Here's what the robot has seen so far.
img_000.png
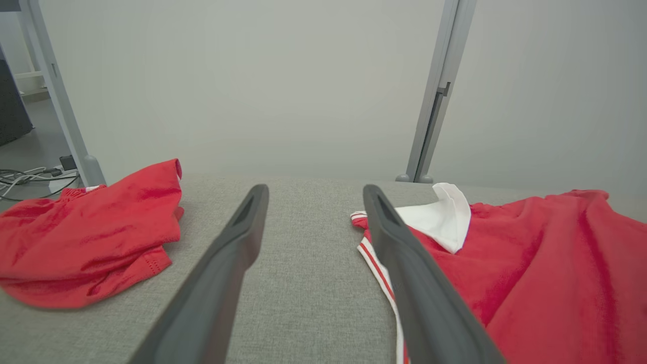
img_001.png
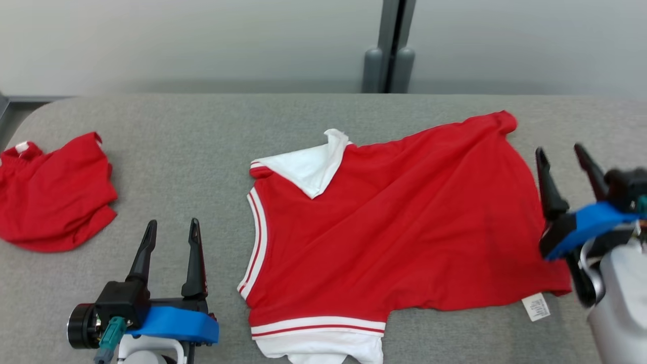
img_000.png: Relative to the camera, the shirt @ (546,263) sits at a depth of 9.2 in.
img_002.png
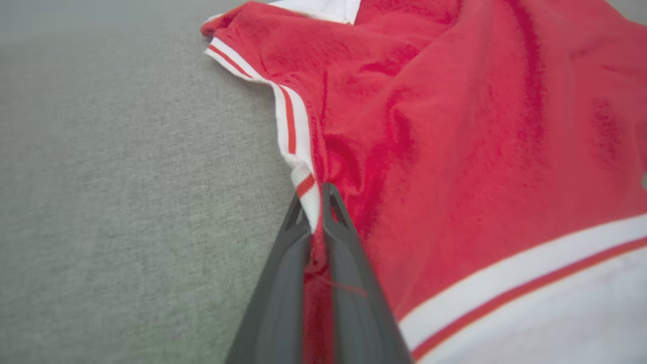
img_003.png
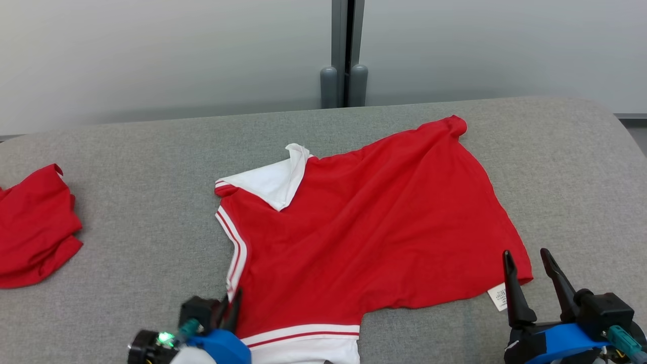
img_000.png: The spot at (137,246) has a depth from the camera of 8.8 in.
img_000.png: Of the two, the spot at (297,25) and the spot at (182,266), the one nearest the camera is the spot at (182,266).
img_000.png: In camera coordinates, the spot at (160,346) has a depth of 1.9 in.
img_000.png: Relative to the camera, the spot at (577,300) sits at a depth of 8.0 in.
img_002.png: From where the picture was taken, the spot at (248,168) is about 4.7 in away.
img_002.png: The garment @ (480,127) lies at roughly 5.0 in from the camera.
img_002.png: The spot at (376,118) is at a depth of 4.9 in.
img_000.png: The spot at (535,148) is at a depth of 26.5 in.
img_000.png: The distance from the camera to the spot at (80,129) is 27.9 in.
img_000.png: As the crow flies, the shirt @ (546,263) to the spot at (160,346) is 12.4 in.
